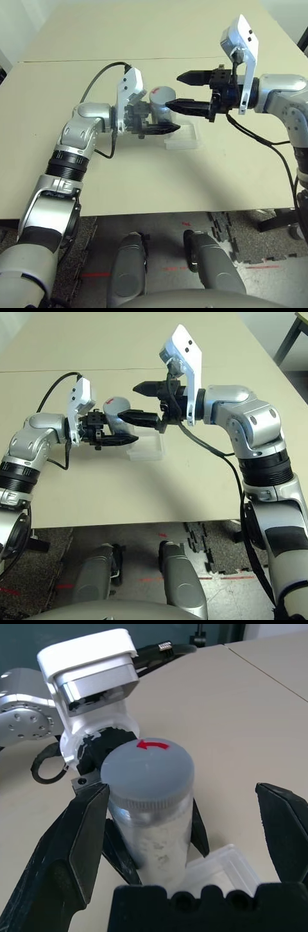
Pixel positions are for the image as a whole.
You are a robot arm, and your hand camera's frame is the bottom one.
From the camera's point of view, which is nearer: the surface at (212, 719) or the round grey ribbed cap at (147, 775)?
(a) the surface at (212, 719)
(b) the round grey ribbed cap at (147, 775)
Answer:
(b) the round grey ribbed cap at (147, 775)
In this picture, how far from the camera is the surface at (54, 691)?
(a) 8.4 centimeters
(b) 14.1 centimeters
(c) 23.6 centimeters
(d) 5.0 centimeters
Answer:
(b) 14.1 centimeters
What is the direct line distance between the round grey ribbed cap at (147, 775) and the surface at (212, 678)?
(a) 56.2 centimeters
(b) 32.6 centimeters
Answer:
(a) 56.2 centimeters
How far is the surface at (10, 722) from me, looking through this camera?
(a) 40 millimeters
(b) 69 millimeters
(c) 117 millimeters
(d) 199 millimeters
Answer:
(d) 199 millimeters
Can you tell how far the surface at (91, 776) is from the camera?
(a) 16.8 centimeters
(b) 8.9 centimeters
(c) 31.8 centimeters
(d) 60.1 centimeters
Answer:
(a) 16.8 centimeters
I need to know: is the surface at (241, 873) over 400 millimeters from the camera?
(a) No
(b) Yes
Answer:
(a) No
